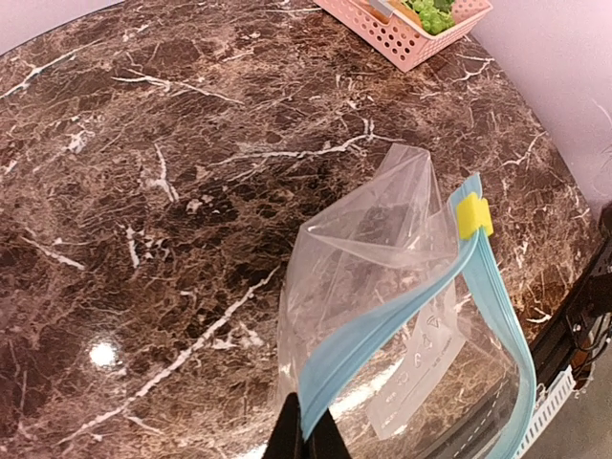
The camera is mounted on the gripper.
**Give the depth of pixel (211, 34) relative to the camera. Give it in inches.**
Its depth is about 14.6 in.

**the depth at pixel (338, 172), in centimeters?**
34.2 cm from the camera.

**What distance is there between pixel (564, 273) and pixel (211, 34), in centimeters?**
Looks like 61.1 cm.

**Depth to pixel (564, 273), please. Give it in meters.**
About 0.380 m.

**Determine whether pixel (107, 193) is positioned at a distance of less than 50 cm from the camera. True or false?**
true

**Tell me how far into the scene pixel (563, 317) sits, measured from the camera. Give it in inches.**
Maybe 13.9 in.

